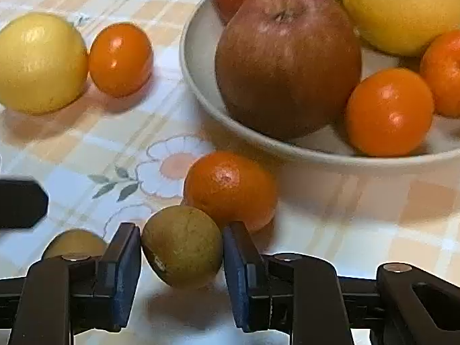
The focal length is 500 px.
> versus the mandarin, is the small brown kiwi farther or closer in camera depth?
Closer.
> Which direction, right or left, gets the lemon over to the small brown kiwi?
Right.
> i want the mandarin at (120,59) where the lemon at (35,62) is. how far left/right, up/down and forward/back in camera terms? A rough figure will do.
4 cm to the left, 0 cm down, 1 cm back.
